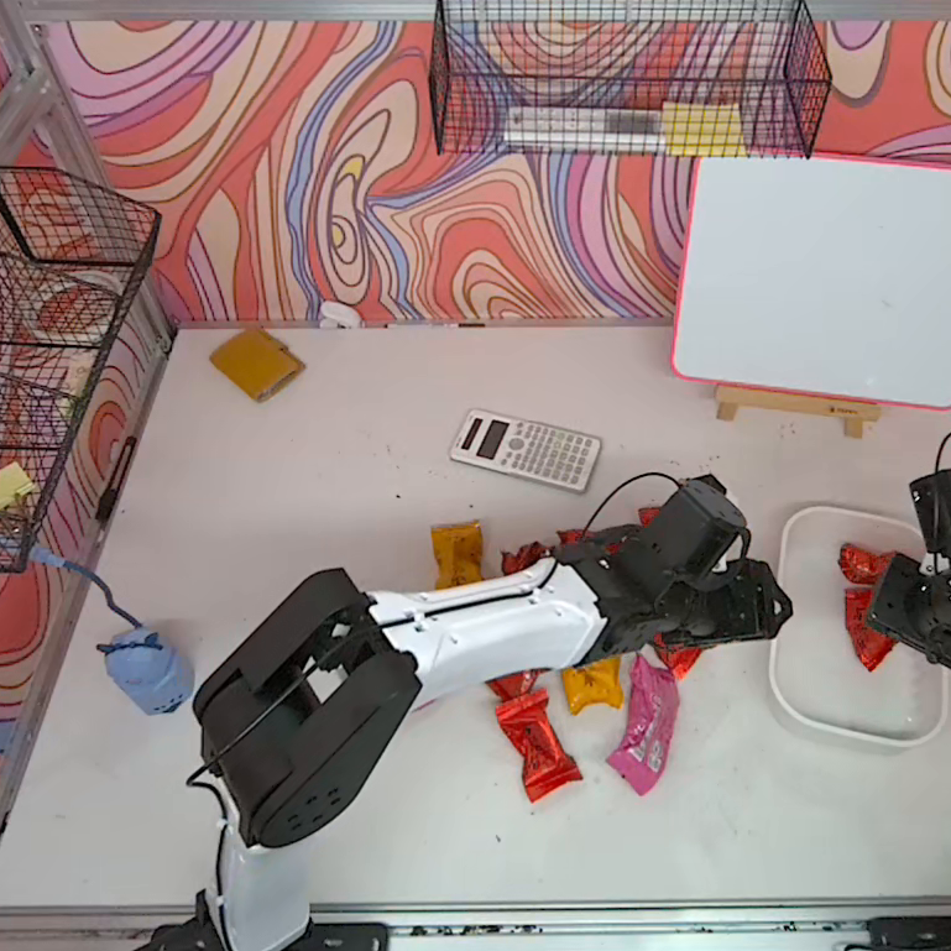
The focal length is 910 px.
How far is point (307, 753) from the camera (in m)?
0.472
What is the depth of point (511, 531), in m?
1.012
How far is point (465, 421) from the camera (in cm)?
111.1
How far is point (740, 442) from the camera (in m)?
1.106
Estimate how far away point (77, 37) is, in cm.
95.4
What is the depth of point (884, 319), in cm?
104.6
